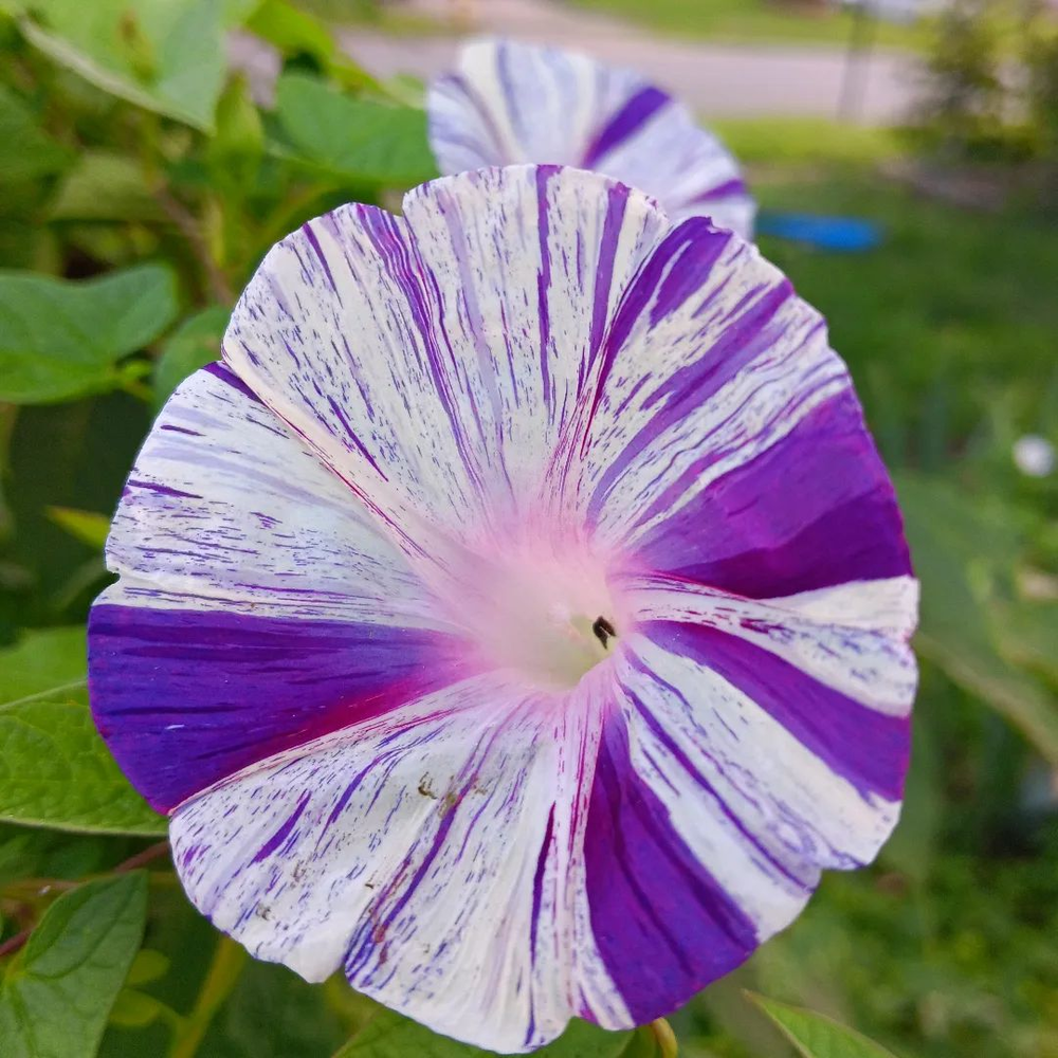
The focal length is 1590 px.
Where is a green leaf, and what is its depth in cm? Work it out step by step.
Location: (354, 134)
Edges: (276, 101), (435, 168)
Size in the image = sqrt((435 - 276)^2 + (168 - 101)^2) = 173 px
Physical size ≈ 2.3 cm
Depth = focal length * physical size / size in the image = 1590 * 2.3 / 173 = 21.1 cm
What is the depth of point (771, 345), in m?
0.136
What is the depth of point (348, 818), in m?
0.147
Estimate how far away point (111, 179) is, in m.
0.234
